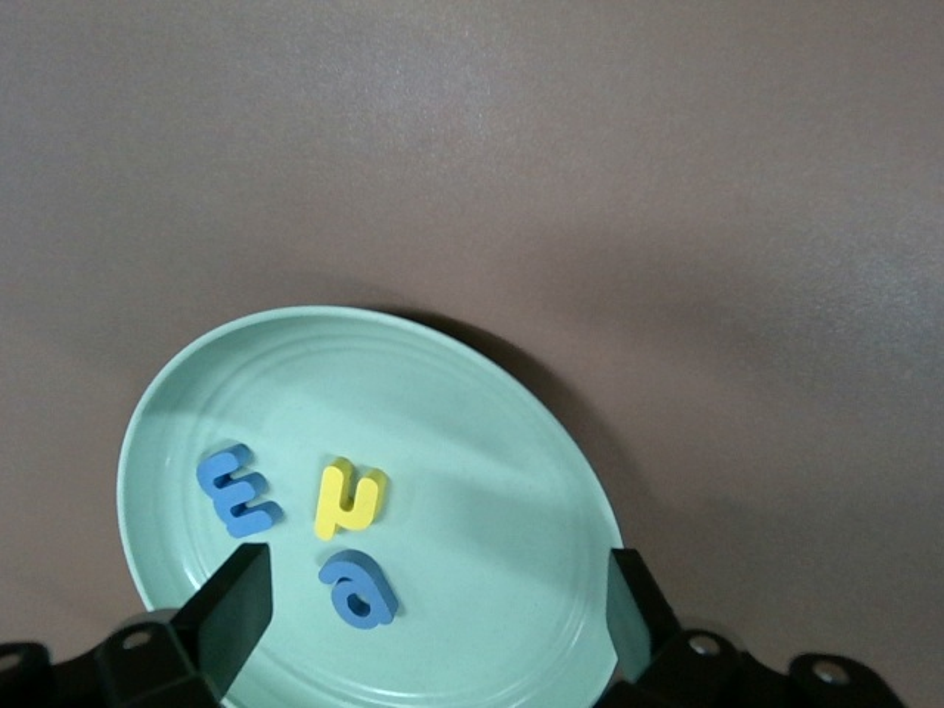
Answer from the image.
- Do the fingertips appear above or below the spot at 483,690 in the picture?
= above
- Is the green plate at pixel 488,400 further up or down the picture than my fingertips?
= up
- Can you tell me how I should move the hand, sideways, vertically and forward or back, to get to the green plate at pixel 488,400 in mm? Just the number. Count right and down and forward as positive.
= [15, -45, 40]
